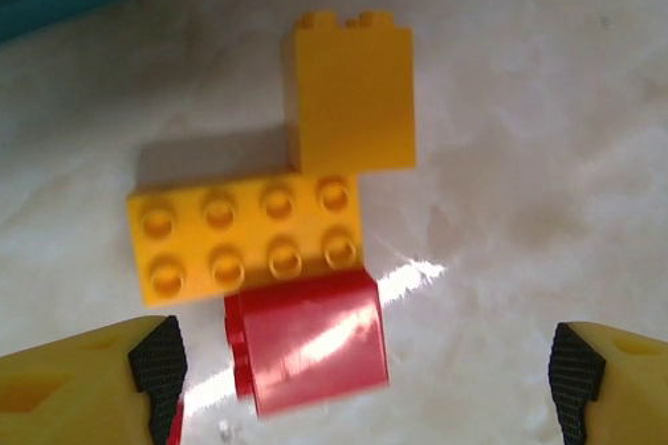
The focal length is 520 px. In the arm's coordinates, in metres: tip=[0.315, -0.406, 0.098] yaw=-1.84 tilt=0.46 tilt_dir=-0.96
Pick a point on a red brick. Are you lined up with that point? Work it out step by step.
Red brick: pixel (309, 343)
Going straight down, the gripper lands at: (305, 251)
Gap right in the image ≈ -0.001 m
Gap up in the image ≈ -0.023 m
Image right, in the arm's axes = (cos(yaw), sin(yaw)) = (cos(-1.84), sin(-1.84)) = (-0.266, -0.964)
Image up, in the arm's axes = (-sin(yaw), cos(yaw)) = (0.964, -0.266)
Move = gap right * image right + gap up * image up = -0.001 * (-0.266, -0.964) + (-0.023) * (0.964, -0.266) = (-0.022, 0.007) m
New position = tip + move = (0.315, -0.406) + (-0.022, 0.007) = (0.293, -0.399) m
Length of the move = sqrt((-0.022)^2 + 0.007^2) = 0.023 m
Lined up (within 0.02 m)? 0.023 >= 0.02, so no
